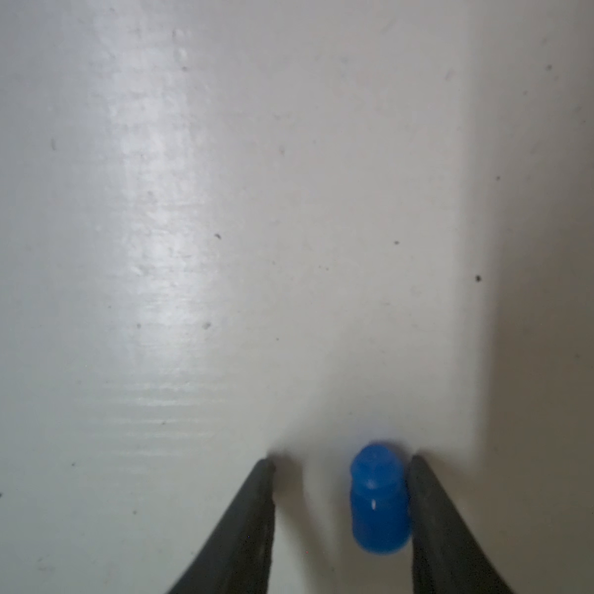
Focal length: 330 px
Q1. Does the blue stopper @ 379,487 appear on the left or right relative to the tool tip?
A1. Right.

